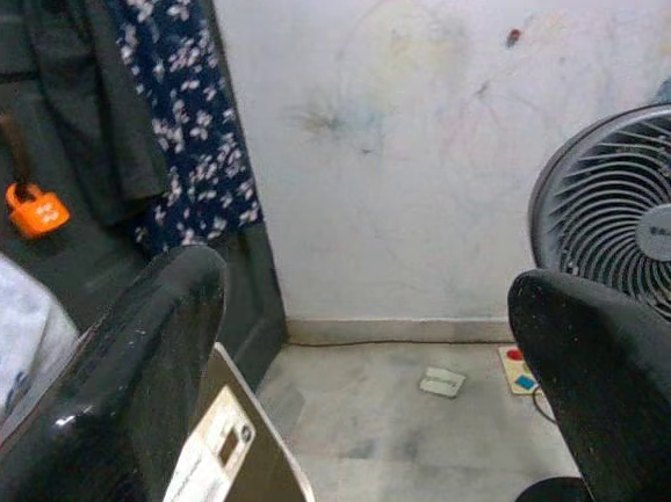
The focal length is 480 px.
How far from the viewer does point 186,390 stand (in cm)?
8.2

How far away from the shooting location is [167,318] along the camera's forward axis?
0.07 metres

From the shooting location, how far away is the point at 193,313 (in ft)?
0.27

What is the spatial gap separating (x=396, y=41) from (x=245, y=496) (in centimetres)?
105.0

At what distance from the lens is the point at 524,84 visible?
109.1cm

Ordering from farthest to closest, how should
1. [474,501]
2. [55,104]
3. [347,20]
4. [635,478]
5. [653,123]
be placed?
[347,20]
[474,501]
[55,104]
[653,123]
[635,478]

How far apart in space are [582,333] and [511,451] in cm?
108.6

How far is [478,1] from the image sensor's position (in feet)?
3.43

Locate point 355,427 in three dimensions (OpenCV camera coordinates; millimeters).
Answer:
(48, 429, 1150)

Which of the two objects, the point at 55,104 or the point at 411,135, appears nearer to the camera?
the point at 55,104

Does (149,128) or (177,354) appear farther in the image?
(149,128)

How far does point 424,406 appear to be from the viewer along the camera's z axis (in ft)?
3.87

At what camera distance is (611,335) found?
0.232 ft

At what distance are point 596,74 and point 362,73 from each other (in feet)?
1.75

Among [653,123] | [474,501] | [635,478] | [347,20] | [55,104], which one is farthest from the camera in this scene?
[347,20]

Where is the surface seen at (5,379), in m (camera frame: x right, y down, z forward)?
(-0.214, 0.083, 0.308)

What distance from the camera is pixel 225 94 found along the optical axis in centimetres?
105.4

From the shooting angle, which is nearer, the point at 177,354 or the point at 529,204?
the point at 177,354

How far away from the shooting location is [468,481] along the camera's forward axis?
3.196 ft

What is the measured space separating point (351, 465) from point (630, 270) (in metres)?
0.76

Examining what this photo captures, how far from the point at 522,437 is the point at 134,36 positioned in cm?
113.6

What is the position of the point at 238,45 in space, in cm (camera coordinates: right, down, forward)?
(-25.1, -53.0, 121.8)

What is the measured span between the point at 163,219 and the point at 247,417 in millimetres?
609
